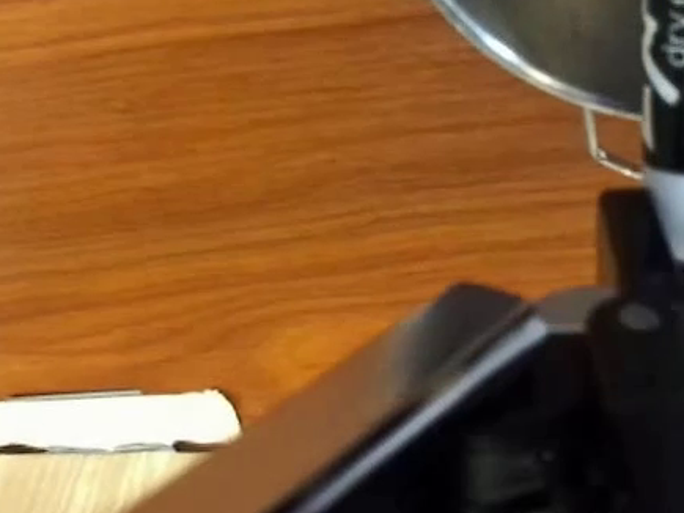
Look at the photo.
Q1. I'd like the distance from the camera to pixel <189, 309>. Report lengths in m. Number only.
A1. 0.339

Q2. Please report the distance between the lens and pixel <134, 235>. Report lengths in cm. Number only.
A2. 32.1

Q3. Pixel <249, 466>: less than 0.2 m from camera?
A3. Yes.

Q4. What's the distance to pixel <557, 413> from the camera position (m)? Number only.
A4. 0.113

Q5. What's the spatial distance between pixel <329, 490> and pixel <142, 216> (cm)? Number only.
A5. 22.3

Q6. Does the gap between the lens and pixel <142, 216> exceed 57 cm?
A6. No.

